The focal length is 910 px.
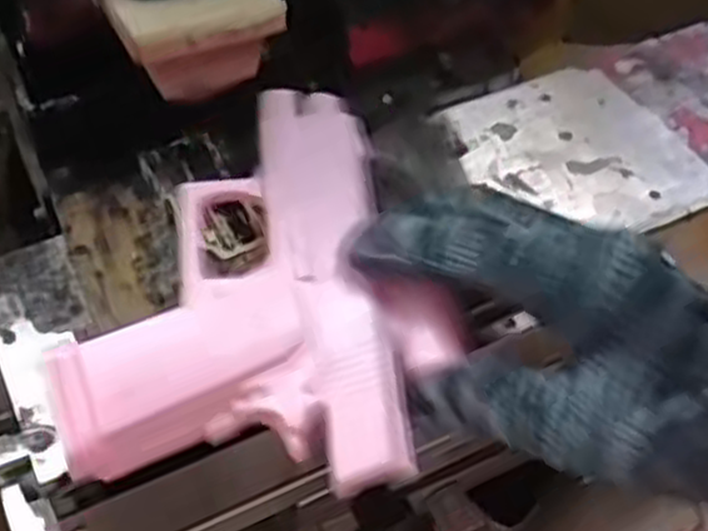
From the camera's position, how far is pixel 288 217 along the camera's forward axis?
12.11 inches

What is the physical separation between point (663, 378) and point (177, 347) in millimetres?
142

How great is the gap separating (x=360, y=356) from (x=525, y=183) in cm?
14.6

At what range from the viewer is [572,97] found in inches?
17.33

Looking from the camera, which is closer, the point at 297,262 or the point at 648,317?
the point at 648,317

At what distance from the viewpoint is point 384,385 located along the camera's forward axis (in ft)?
0.923

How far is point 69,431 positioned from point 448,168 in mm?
206

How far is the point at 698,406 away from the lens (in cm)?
25.0

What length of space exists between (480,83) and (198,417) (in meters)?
0.291

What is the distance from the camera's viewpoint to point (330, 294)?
0.291m

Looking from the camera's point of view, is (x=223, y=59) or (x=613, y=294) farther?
(x=223, y=59)

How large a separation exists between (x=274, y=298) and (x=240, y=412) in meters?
0.038

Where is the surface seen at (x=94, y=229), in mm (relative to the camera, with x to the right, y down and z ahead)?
(-101, -14, 353)

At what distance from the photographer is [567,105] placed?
43.4 cm

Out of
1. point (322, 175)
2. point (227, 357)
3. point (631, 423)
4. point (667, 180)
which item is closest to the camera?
point (631, 423)

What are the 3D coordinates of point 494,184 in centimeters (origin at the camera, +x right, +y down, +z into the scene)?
(6.0, -3.4, 39.1)

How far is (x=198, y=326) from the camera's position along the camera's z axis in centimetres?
28.3

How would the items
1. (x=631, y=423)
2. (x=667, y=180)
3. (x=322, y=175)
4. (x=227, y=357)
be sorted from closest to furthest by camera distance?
1. (x=631, y=423)
2. (x=227, y=357)
3. (x=322, y=175)
4. (x=667, y=180)

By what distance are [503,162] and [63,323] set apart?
0.651 ft

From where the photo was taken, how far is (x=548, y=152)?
0.410 meters

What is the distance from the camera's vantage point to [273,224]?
1.003 ft

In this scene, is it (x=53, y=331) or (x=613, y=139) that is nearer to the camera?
(x=53, y=331)

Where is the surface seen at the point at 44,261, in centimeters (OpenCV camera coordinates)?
(-12.3, -0.2, 35.9)
